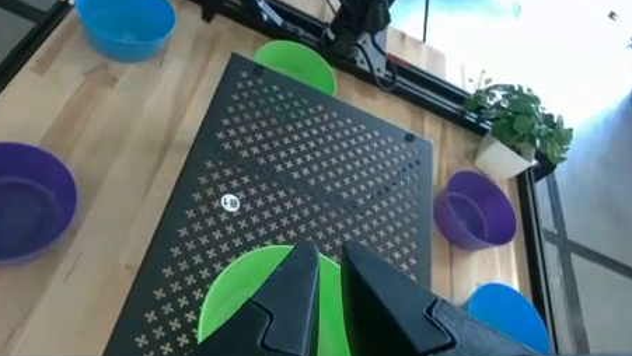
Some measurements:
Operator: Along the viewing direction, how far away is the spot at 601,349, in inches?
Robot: Around 74.6 inches
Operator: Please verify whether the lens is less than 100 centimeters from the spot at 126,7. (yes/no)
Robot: Yes
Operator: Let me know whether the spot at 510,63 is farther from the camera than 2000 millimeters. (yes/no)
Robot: Yes
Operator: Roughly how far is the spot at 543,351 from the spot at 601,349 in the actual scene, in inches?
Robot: Around 66.5 inches
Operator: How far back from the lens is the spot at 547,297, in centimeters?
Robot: Around 64.8 centimeters
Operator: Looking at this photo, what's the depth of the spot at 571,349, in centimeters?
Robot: Around 182.7 centimeters
